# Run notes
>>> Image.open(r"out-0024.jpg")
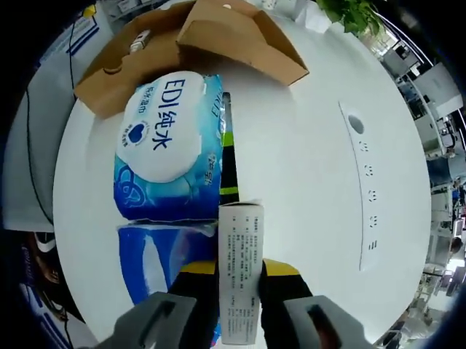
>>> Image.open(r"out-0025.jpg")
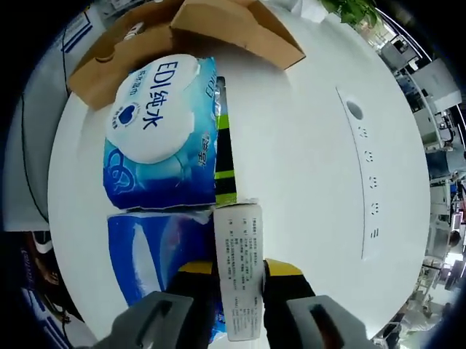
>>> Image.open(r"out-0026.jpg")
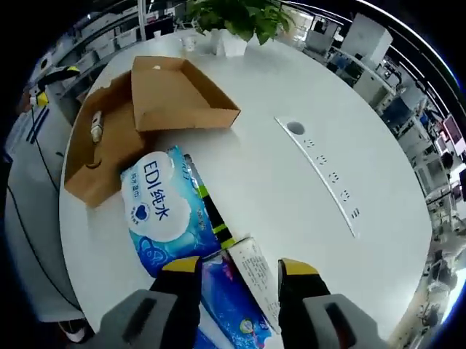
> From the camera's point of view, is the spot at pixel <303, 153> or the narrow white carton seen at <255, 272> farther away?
Probably the spot at pixel <303, 153>.
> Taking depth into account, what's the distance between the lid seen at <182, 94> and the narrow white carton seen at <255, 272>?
Around 12.7 in.
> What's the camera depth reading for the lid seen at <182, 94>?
Depth: 10.0 in.
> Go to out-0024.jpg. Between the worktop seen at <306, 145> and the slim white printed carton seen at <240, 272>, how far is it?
About 6.5 in, straight-line.
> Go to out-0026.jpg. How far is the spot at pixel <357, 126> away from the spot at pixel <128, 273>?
Roughly 25.5 in in a straight line.
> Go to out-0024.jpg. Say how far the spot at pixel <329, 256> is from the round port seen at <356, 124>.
It comes to 8.8 in.
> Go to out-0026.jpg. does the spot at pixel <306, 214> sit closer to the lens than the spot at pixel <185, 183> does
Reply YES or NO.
NO
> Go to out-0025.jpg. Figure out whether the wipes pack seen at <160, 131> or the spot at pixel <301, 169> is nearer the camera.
The wipes pack seen at <160, 131>.
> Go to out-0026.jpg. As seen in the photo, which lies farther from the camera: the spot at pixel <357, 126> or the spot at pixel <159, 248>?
The spot at pixel <357, 126>, by depth.
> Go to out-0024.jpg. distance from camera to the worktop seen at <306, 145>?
7.0 in or so.
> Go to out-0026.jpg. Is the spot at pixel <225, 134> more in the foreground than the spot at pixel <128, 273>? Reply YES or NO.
NO
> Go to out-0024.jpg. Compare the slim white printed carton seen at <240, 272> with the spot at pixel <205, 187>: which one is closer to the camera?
The slim white printed carton seen at <240, 272> is the nearer one.
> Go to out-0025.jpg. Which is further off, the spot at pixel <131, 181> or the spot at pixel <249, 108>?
Probably the spot at pixel <249, 108>.
